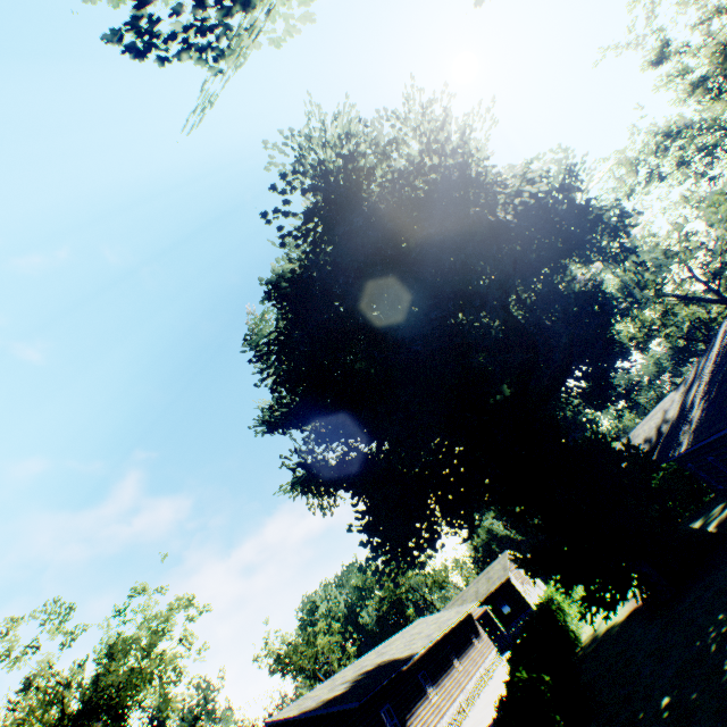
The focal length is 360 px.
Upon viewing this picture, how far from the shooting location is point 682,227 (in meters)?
38.2

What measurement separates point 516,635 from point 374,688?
2837cm

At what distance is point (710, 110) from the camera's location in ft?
85.9

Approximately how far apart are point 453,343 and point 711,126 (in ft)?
85.8

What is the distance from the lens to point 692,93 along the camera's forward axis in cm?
2533

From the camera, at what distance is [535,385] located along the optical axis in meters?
21.8

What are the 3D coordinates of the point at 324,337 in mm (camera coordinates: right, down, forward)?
(-2166, -1413, 20094)

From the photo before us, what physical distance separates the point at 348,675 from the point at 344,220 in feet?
93.7

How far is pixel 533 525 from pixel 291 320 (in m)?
19.4

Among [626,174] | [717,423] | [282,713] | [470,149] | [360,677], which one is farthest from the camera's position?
[626,174]

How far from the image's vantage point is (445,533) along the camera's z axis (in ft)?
80.0

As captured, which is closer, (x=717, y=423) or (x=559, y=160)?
(x=717, y=423)

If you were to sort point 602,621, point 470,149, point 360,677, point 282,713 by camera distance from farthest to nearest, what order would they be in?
point 360,677 > point 282,713 > point 602,621 > point 470,149

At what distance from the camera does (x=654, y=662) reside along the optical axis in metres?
11.5

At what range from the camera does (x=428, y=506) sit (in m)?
18.6

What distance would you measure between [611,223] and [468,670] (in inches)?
1300

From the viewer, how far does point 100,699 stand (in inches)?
957

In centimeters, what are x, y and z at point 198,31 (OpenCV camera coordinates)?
(-330, -664, 727)

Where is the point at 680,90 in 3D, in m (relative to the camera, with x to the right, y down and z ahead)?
(22.23, -19.13, 25.45)

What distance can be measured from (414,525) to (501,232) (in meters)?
17.5

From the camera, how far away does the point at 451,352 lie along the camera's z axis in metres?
19.1

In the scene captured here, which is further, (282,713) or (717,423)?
(282,713)
